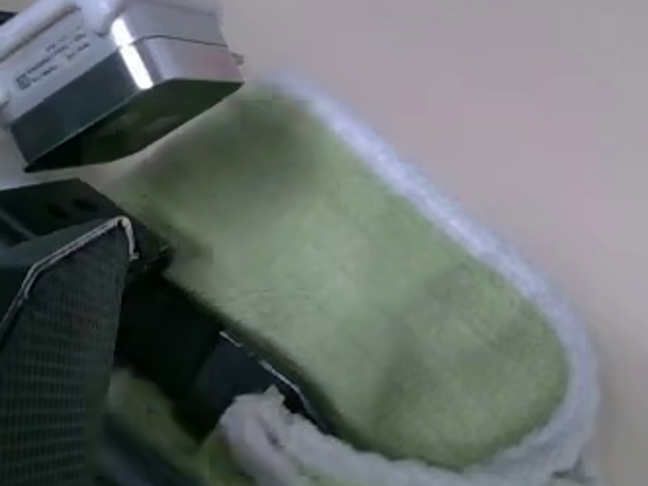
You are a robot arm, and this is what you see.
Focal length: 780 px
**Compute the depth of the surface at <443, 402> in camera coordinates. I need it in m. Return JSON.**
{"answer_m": 0.193}

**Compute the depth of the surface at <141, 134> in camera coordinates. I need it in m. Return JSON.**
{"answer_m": 0.170}

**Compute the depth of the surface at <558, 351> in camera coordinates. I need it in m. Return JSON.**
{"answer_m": 0.192}

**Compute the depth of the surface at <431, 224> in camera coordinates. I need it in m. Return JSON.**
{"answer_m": 0.211}

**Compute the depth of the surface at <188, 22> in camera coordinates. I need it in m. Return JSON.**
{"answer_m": 0.162}

